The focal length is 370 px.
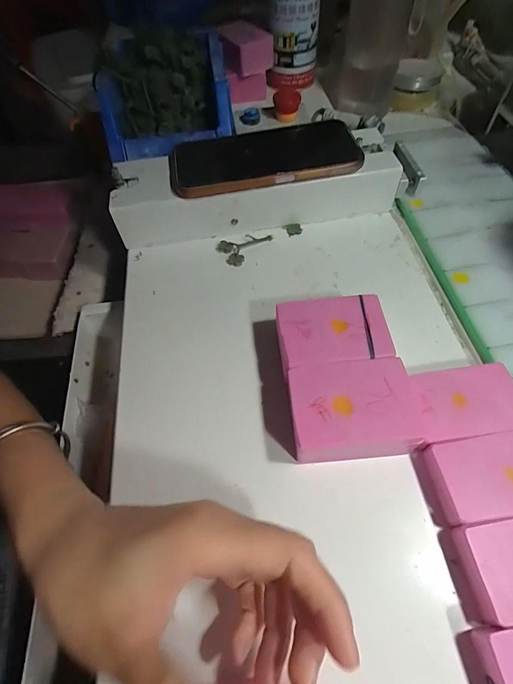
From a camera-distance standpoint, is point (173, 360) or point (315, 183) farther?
point (315, 183)

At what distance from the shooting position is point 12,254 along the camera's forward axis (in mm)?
454

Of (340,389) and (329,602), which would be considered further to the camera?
(340,389)

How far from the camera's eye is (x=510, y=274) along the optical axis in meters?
0.293

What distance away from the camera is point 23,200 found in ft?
1.734

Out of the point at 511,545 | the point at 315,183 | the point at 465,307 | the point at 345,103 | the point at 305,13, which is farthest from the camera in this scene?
the point at 345,103

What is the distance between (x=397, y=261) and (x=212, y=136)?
0.203m

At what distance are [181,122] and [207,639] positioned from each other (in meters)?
0.426

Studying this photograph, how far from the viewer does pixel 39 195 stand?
0.528m

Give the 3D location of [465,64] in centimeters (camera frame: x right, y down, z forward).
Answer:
(28.2, -37.5, 50.0)

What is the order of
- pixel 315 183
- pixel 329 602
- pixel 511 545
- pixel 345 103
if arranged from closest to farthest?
pixel 329 602 < pixel 511 545 < pixel 315 183 < pixel 345 103

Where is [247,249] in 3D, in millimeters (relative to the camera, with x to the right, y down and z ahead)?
(-8, -83, 334)

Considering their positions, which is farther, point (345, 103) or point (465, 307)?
point (345, 103)

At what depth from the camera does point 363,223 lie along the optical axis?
0.347 m

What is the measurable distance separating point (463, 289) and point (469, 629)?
0.724ft

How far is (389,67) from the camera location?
428 mm

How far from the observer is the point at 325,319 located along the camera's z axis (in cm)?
25.0

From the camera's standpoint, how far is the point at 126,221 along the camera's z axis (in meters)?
0.320

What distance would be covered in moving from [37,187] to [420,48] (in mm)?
551

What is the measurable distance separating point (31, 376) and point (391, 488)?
35.4 cm

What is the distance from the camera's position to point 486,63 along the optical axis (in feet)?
1.622

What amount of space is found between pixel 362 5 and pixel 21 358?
1.627ft

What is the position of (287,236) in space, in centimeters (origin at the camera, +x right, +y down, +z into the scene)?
(2.9, -9.8, 34.3)
